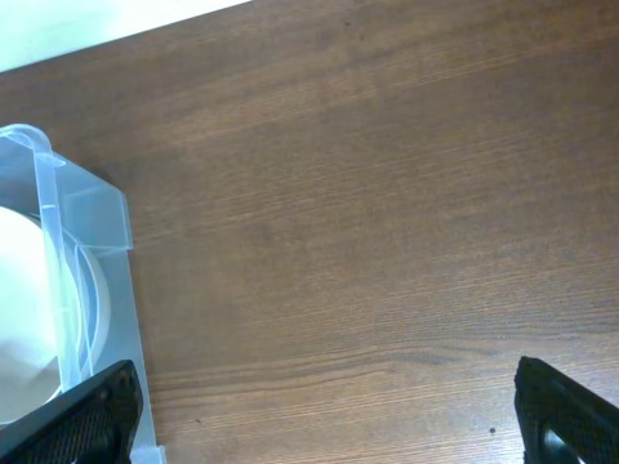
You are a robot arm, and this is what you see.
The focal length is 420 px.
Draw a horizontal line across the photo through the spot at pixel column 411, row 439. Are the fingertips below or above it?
Above
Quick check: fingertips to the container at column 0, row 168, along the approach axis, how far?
0.289 metres
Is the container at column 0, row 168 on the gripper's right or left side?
Left
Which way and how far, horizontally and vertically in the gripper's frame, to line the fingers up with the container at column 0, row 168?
0.289 metres left, then 0.033 metres down
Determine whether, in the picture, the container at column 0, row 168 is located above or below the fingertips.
Above
